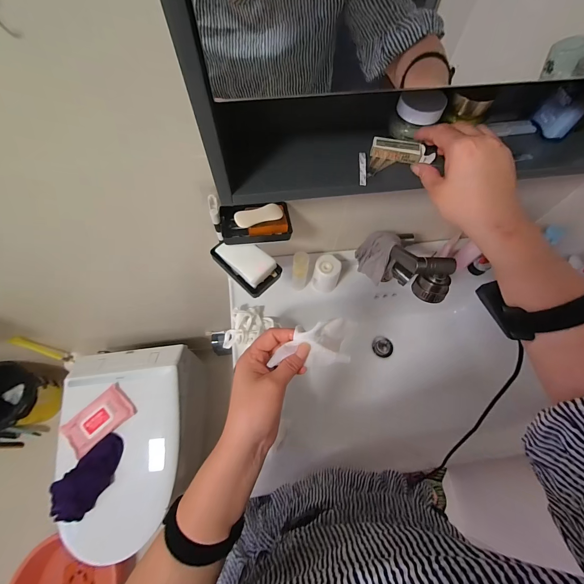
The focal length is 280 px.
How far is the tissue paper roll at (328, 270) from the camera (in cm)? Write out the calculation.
Edge pixels: (331, 254), (322, 292)
True size ≈ 9.5 cm
Apparent size = √((331 − 322)² + (292 − 254)²) = 39 px
Distance from the camera = focal length × true size / apparent size = 280 × 9.5 / 39 = 68.2 cm
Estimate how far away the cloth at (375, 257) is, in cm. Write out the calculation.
Edge pixels: (377, 231), (377, 284)
True size ≈ 11.1 cm
Apparent size = 284 − 231 = 53 px
Distance from the camera = focal length × true size / apparent size = 280 × 11.1 / 53 = 58.6 cm
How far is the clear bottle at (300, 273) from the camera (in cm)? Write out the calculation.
Edge pixels: (302, 251), (298, 289)
True size ≈ 8.9 cm
Apparent size = √((302 − 298)² + (289 − 251)²) = 38 px
Distance from the camera = focal length × true size / apparent size = 280 × 8.9 / 38 = 65.6 cm
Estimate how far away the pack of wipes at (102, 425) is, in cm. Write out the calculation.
Edge pixels: (69, 443), (127, 396)
True size ≈ 23.9 cm
Apparent size = √((127 − 69)² + (443 − 396)²) = 75 px
Distance from the camera = focal length × true size / apparent size = 280 × 23.9 / 75 = 89.2 cm
